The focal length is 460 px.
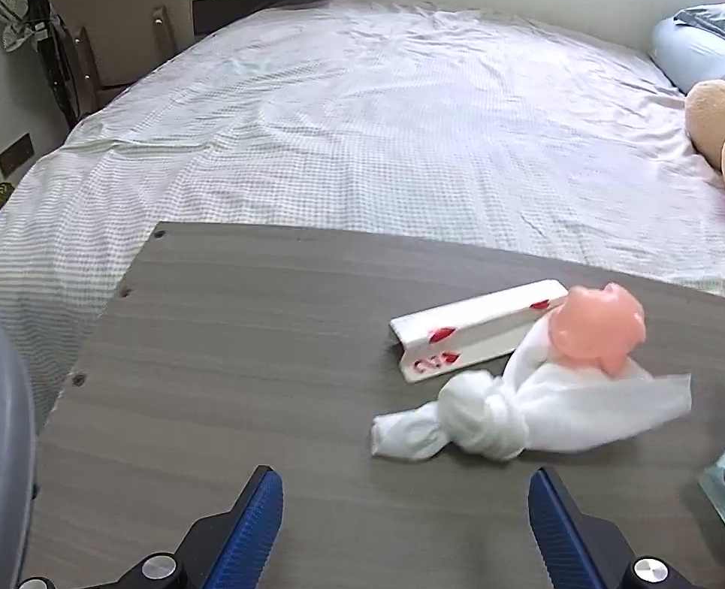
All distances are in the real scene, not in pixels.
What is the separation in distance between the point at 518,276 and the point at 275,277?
12.7 cm

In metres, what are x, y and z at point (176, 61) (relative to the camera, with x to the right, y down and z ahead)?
(-0.397, -0.505, 0.837)

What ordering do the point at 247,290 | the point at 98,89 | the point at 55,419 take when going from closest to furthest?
the point at 55,419
the point at 247,290
the point at 98,89

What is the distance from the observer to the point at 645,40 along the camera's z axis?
127.1 centimetres

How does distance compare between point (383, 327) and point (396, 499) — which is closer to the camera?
point (396, 499)

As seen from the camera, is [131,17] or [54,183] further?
[131,17]

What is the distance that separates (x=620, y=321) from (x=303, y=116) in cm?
51.4

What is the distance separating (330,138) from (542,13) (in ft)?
4.297

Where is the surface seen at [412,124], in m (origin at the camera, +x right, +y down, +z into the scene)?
(0.061, -0.224, 0.574)

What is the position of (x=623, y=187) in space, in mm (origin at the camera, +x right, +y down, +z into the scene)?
(323, -148, 510)

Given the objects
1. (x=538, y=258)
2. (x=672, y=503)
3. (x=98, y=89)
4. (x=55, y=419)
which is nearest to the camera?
(x=672, y=503)

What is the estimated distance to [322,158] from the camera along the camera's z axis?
500 millimetres

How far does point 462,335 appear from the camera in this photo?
192 millimetres

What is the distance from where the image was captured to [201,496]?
6.05 inches

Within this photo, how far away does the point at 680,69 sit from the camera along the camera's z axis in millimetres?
965

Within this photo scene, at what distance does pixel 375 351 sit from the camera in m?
0.201

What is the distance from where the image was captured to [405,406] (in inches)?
7.17

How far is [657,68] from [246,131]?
1296 millimetres

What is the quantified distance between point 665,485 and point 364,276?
17.4 centimetres

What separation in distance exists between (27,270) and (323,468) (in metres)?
0.417

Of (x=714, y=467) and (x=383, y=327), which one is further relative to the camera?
(x=383, y=327)

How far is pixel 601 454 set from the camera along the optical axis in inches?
6.48

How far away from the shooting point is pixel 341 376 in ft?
0.630
